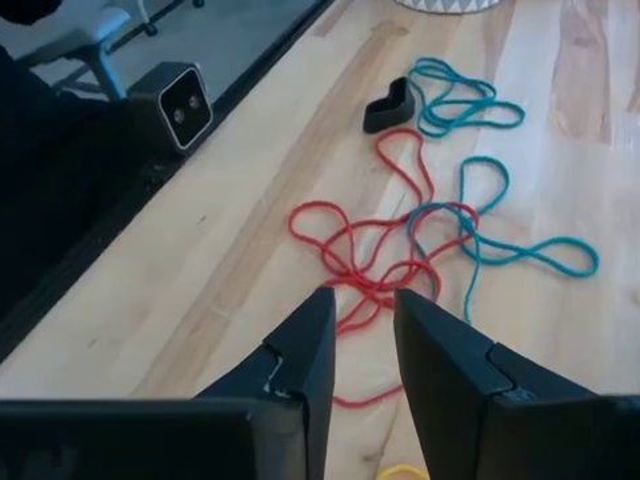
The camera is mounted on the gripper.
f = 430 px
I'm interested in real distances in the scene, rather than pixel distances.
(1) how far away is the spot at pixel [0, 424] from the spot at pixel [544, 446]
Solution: 5.3 centimeters
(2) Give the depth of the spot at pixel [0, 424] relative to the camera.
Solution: 3.3 centimeters
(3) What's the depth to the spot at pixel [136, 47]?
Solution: 225.3 centimeters
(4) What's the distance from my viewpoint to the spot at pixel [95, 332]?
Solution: 22.3 centimeters
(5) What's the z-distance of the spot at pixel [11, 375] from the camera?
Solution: 21.1 centimeters
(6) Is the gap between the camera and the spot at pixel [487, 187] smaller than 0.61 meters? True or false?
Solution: true
